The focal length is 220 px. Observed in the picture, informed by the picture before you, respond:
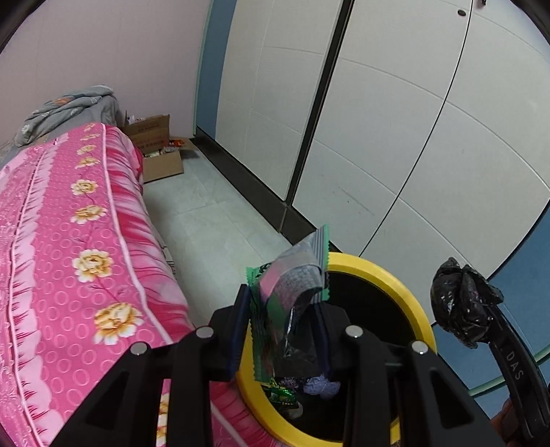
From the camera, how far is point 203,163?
1.512 m

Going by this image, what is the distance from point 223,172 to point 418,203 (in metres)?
1.178

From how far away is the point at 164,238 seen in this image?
961mm

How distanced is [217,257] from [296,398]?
2.321ft

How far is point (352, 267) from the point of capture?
30.6 cm

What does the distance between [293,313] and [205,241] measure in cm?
96.8

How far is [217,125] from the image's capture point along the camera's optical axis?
1291 millimetres

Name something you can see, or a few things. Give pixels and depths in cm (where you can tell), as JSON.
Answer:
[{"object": "pink floral bed", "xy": [60, 242]}, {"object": "open cardboard box", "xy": [158, 152], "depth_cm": 125.4}]

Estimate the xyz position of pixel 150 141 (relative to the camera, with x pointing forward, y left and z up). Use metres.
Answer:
(1.175, 0.780, 0.522)

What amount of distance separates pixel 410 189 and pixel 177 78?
1584 millimetres

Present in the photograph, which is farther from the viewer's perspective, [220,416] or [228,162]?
[228,162]

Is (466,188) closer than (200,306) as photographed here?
Yes

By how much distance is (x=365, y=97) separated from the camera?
54.9cm

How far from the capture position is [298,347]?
0.095m

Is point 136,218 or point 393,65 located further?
point 393,65

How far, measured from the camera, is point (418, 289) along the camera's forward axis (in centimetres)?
58.1

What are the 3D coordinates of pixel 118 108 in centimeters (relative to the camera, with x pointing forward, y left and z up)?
(106.6, 103.9, 78.7)

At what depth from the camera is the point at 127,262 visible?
0.688 ft
